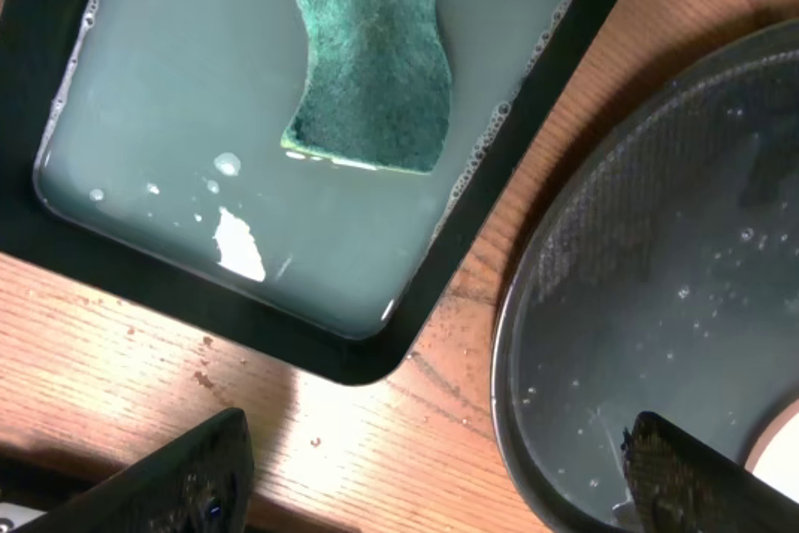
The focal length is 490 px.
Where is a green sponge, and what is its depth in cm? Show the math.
Location: (369, 78)
Edges: (307, 74), (452, 86)
Span in the image = sqrt((452 - 307)^2 + (86 - 74)^2) = 145 px
Real span ≈ 5.9 cm
Distance = focal length * real span / span in the image = 490 * 5.9 / 145 = 19.9 cm
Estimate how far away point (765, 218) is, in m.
0.27
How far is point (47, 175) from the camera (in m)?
0.21
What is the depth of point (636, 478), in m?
0.09
